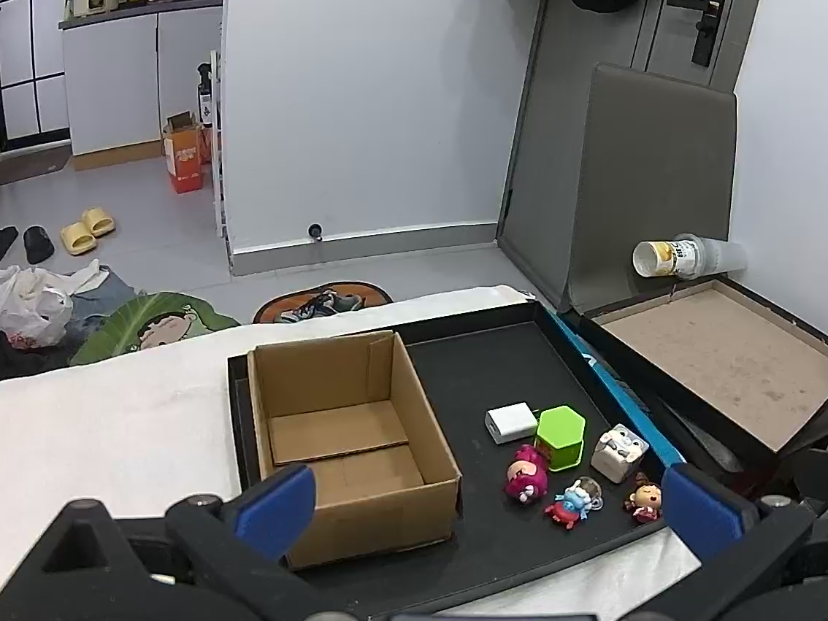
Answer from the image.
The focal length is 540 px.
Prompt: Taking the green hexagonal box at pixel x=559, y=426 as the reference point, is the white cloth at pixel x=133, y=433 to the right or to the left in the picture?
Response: Left.

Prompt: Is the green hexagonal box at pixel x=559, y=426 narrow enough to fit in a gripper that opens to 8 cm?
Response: Yes.

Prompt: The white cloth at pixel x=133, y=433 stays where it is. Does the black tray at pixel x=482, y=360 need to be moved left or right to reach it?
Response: Left.

